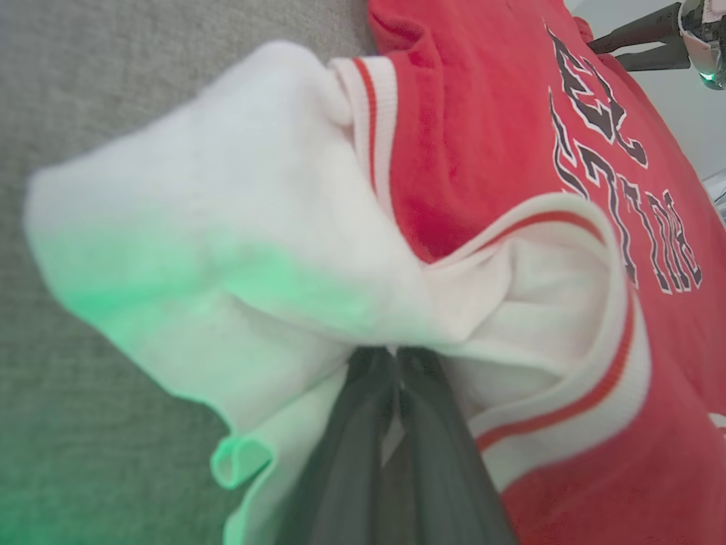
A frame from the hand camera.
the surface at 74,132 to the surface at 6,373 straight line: 4 centimetres
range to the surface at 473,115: 11 centimetres
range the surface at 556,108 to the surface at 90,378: 18 centimetres
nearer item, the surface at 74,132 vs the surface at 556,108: The surface at 74,132
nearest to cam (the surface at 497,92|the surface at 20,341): The surface at 20,341
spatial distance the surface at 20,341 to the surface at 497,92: 13 centimetres
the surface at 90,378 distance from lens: 6 centimetres
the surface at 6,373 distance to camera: 5 centimetres
